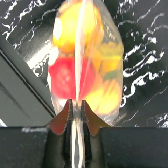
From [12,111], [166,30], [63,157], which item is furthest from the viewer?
[12,111]

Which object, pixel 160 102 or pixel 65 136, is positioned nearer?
pixel 65 136

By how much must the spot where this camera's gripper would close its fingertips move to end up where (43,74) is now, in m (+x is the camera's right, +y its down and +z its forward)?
(-0.099, -0.047, 0.211)

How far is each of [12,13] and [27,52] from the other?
0.349 feet

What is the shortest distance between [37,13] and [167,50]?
34.2 centimetres

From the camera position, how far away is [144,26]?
0.344m

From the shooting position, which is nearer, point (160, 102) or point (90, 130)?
point (90, 130)

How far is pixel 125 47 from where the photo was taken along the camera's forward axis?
13.78 inches

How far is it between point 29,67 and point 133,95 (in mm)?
285

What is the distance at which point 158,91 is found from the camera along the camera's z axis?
0.359m

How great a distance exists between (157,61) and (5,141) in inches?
15.20

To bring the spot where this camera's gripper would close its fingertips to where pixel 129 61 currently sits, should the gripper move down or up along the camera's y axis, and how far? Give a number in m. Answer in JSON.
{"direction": "up", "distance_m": 0.078}

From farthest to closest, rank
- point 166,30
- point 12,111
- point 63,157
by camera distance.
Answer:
point 12,111 → point 166,30 → point 63,157

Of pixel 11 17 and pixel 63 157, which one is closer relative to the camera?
pixel 63 157

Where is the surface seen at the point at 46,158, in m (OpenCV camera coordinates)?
(-0.013, 0.025, 0.045)

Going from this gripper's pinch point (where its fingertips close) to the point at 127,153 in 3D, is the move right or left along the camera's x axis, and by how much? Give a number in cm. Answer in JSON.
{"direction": "right", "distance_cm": 1.7}

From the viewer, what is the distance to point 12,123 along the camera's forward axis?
0.372 meters

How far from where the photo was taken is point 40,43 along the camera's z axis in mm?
353

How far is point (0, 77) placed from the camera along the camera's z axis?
0.361 meters

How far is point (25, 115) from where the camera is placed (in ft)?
1.212

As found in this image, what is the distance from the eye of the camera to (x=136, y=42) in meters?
0.348

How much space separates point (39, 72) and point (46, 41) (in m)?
0.083

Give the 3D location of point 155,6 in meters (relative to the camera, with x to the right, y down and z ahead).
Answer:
(0.174, -0.189, 0.339)

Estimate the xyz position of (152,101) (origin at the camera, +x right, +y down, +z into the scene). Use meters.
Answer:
(0.178, 0.046, 0.362)

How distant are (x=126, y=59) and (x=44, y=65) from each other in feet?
0.697

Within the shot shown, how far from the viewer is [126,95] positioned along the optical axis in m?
0.362

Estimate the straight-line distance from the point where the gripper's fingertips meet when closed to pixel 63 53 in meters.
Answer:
0.088
